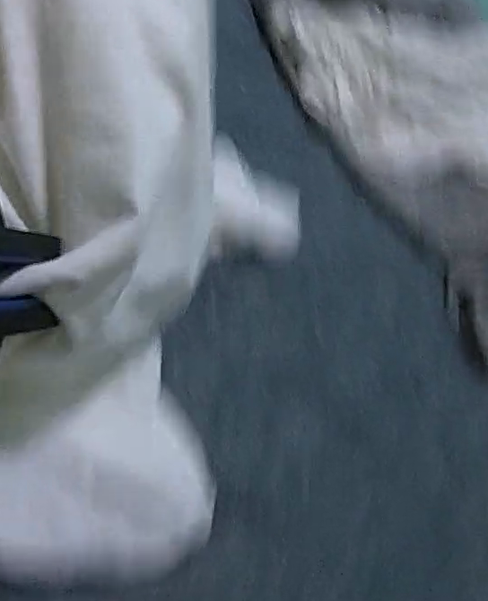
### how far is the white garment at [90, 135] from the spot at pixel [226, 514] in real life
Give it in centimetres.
16.6 centimeters

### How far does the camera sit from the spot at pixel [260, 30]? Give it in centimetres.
51.6 centimeters

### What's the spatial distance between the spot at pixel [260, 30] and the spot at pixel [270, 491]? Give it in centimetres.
45.2 centimeters

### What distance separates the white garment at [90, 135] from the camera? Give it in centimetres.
12.8 centimeters

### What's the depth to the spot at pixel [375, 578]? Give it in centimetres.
27.7 centimeters

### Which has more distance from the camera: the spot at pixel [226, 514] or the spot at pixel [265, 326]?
the spot at pixel [265, 326]

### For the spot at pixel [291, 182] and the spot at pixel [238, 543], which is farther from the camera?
the spot at pixel [291, 182]

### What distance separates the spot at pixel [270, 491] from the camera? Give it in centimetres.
24.9 centimeters

